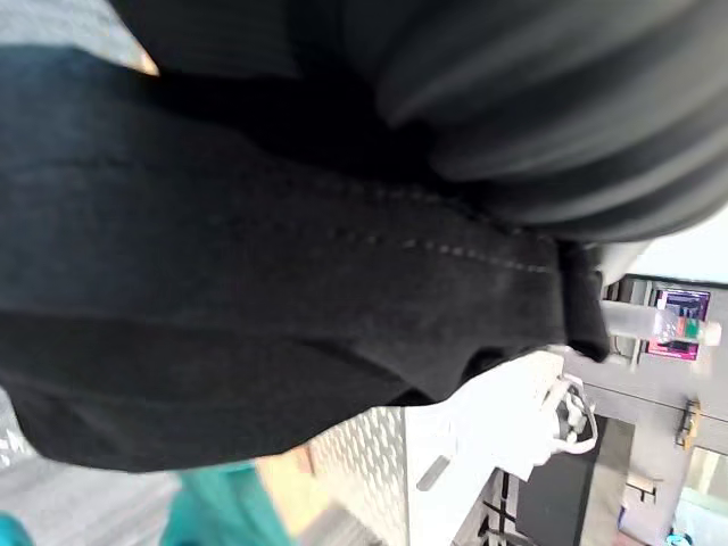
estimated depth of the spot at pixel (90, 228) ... 6.1 cm
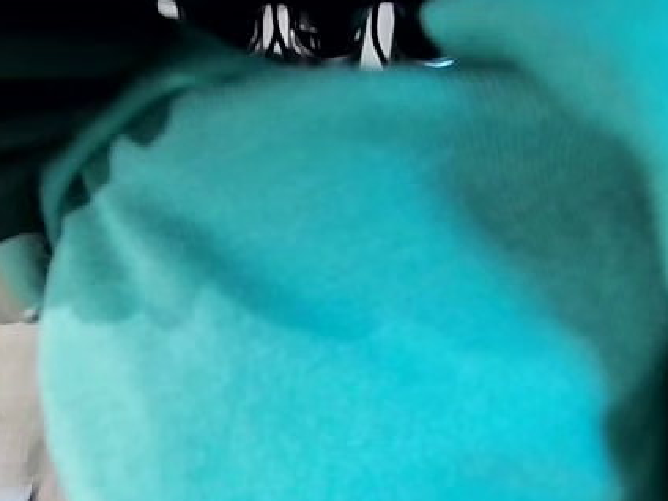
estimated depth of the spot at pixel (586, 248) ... 7.0 cm
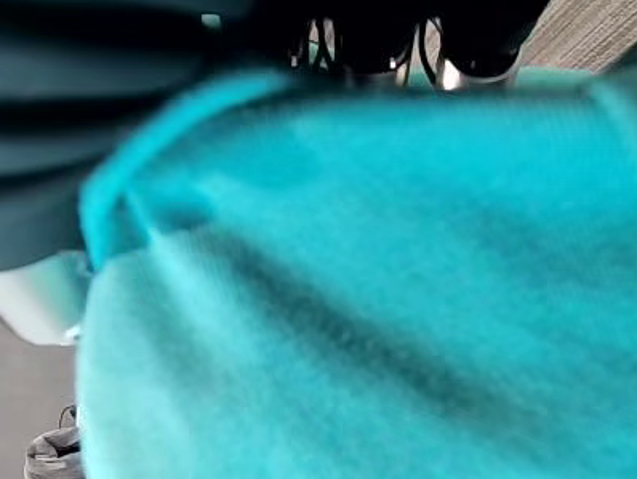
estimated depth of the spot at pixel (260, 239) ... 6.4 cm
